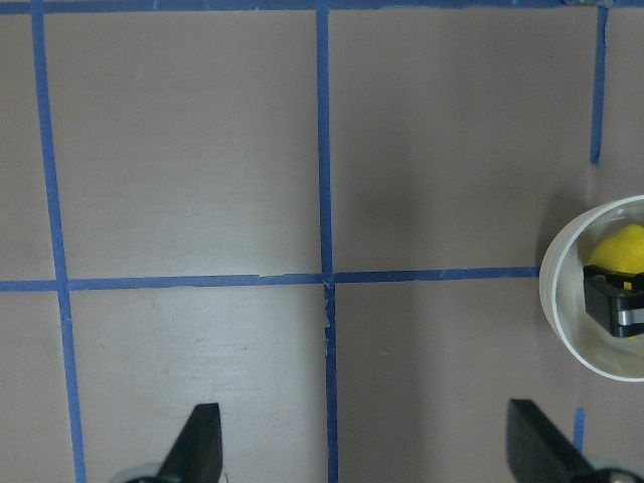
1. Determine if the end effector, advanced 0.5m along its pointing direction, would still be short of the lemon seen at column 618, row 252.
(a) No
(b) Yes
a
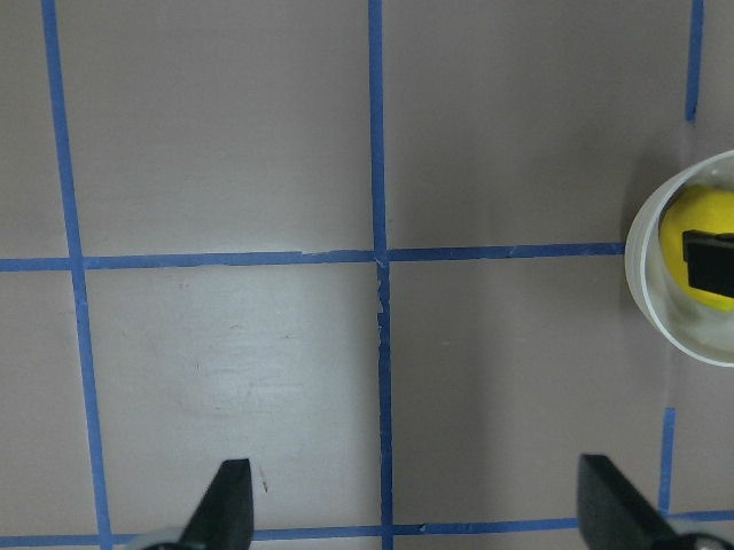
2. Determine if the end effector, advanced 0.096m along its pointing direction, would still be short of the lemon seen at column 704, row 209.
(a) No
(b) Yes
b
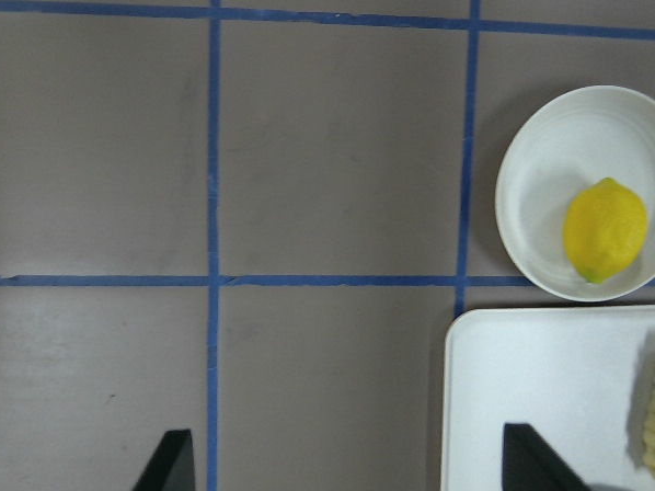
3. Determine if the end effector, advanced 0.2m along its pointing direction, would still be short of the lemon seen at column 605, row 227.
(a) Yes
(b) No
a
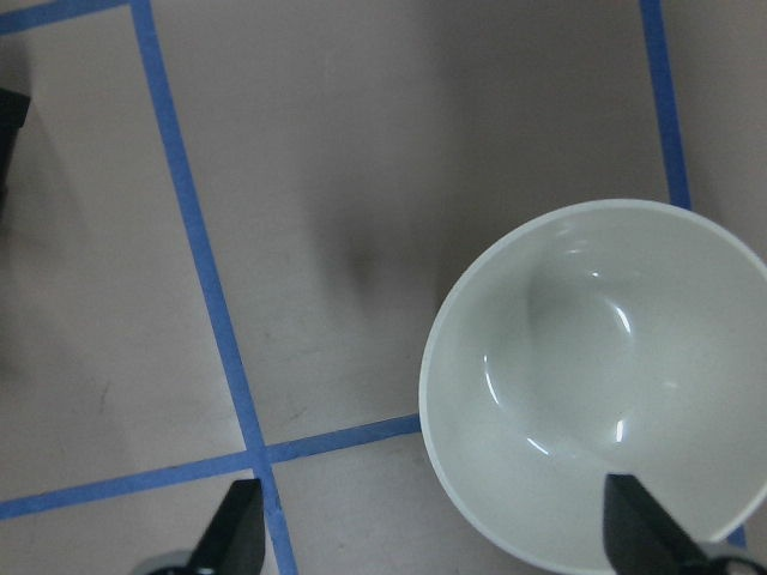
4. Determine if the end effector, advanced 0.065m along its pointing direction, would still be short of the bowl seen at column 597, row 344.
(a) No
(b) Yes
b
